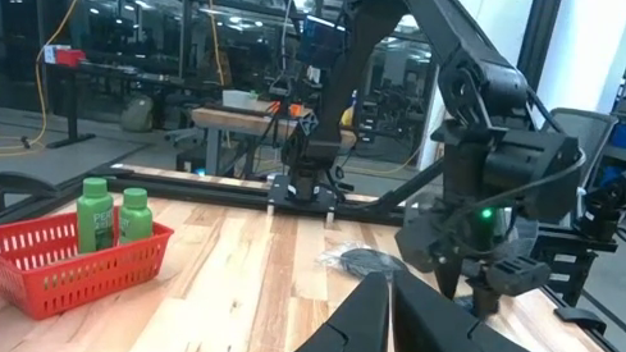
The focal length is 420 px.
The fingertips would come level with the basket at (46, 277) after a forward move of 22.4 centimeters.
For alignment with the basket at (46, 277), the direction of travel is left.
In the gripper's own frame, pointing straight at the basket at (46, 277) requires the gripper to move down.
